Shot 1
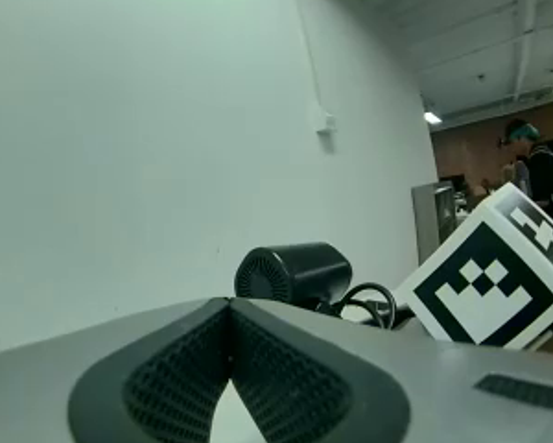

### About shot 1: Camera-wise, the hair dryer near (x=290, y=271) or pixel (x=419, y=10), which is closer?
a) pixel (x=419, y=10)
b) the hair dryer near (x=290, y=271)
b

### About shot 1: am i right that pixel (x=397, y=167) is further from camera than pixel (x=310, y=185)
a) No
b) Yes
b

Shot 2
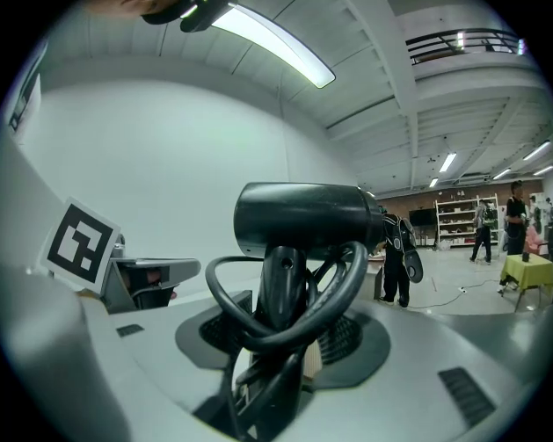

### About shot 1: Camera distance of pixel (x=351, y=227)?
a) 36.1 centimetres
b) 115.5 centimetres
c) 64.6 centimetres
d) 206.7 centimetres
b

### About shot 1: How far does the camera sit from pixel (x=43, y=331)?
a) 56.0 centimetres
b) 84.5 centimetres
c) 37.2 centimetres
c

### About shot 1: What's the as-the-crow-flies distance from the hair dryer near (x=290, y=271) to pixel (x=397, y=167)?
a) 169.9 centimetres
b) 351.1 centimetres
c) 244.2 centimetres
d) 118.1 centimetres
a

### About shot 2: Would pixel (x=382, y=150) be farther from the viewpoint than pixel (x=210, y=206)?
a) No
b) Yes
b

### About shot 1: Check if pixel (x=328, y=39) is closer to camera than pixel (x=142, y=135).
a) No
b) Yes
a

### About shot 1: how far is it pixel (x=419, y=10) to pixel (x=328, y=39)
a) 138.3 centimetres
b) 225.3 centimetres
b

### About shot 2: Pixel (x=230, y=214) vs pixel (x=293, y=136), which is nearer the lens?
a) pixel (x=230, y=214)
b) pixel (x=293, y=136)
a

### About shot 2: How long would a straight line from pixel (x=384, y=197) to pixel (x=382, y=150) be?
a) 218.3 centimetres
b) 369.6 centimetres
b

